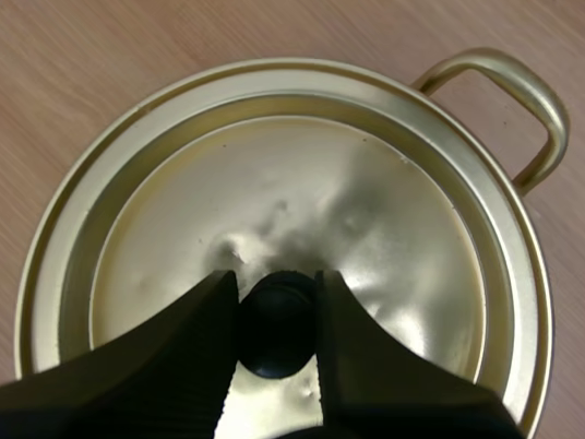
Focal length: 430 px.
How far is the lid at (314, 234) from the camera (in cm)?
14.2
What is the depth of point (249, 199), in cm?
14.4
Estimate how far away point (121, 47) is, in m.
0.228
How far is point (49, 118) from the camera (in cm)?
22.2
